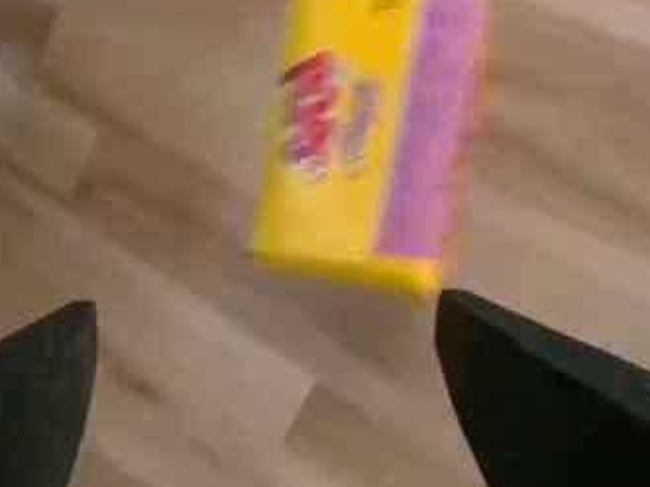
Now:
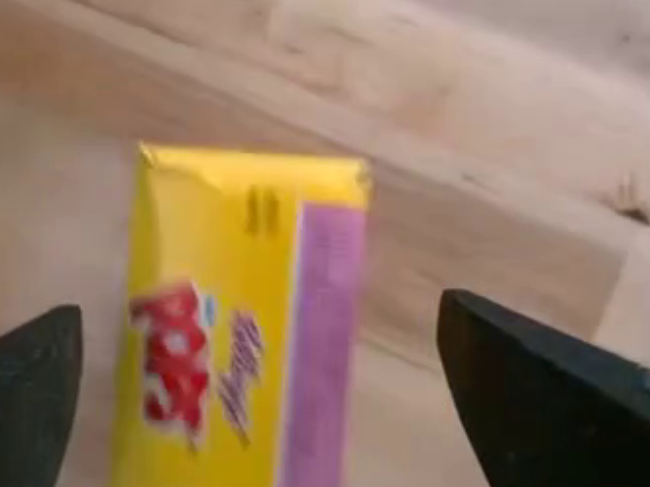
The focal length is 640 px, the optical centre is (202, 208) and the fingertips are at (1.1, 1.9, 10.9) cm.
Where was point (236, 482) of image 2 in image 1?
[348, 205]
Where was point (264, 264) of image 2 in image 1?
[385, 36]
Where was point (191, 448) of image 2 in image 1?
[316, 185]
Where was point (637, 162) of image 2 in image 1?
out of view
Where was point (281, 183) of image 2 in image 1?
out of view
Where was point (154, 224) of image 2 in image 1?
[303, 12]
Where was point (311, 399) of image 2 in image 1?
[416, 144]
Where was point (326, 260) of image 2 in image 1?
[443, 35]
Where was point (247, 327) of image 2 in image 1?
[366, 87]
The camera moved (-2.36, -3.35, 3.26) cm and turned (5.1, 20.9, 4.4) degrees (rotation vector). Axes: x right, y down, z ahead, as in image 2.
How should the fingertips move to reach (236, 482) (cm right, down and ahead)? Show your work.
In image 1: (348, 205)
Lens distortion: small
Corrected for the turn = (348, 205) rotated by (-5.1, -20.9, -4.4) degrees = (113, 260)
Disparity in y = 260 - 482 = -222 px
Pixels from centre = 260 - 208 = 52 px
Depth = (focal length × move down - pixels from centre × move ahead) / disparity = (640 × (-3.35) - 52 × 3.26) / (-222) = (-2144 - 169.52) / (-222) = -2313.52 / (-222) = 10.4 cm
Right of the camera = (x - centre x) × depth / focal length = (236 - 202) × 10.4 / 640 = 0.6 cm
Down from the camera = (y - centre y) × depth / focal length = (482 - 208) × 10.4 / 640 = 4.5 cm
From the fingertips = (right, down, depth) - fingertips = (0.6, 4.5, 10.4) - (1.1, 1.9, 10.9) = (-0.5, 2.6, -0.5) cm
Between the fingers? no
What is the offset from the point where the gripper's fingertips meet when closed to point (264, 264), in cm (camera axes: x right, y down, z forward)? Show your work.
In image 1: (385, 36)
Lens distortion: small
Corrected for the turn = (385, 36) rotated by (-5.1, -20.9, -4.4) degrees = (135, 97)
Disparity in y = 97 - 264 = -167 px
Pixels from centre = 97 - 208 = -111 px
Depth = (focal length × move down - pixels from centre × move ahead) / disparity = (640 × (-3.35) - (-111) × 3.26) / (-167) = (-2144 - (-361.86)) / (-167) = -1782.14 / (-167) = 10.7 cm
Right of the camera = (x - centre x) × depth / focal length = (264 - 202) × 10.7 / 640 = 1.0 cm
Down from the camera = (y - centre y) × depth / focal length = (264 - 208) × 10.7 / 640 = 0.9 cm
From the fingertips = (right, down, depth) - fingertips = (1.0, 0.9, 10.7) - (1.1, 1.9, 10.9) = (-0.1, -1.0, -0.2) cm
Between the fingers? yes
